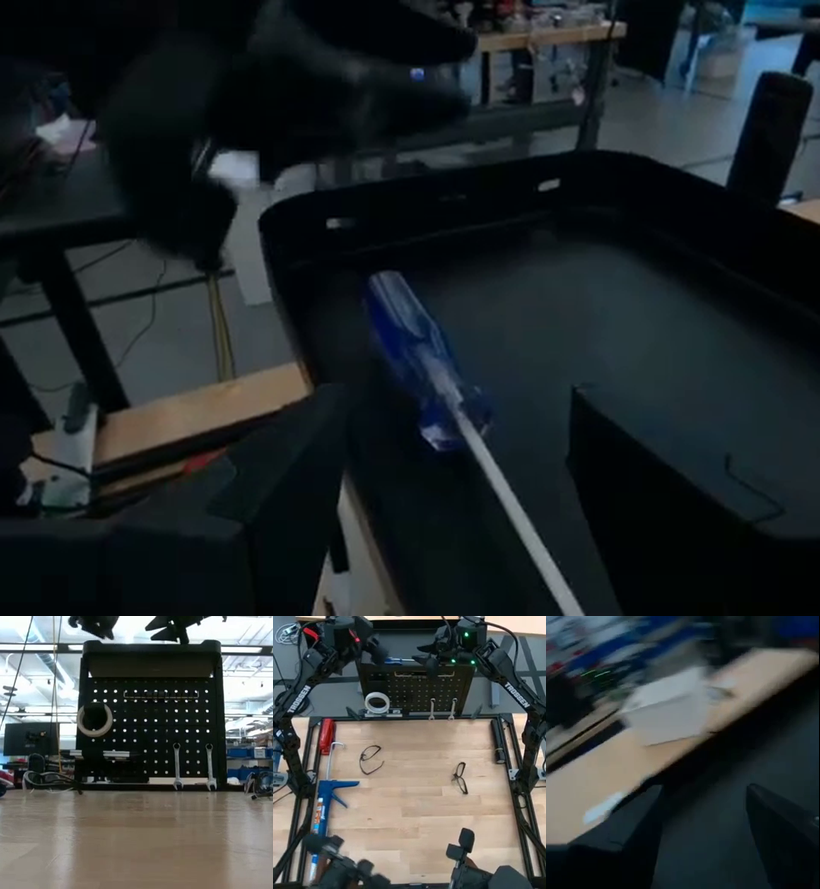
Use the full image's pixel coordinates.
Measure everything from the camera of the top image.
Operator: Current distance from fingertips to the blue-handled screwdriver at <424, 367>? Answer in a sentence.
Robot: The separation between the fingertips and the blue-handled screwdriver at <424, 367> measures 8.8 cm.
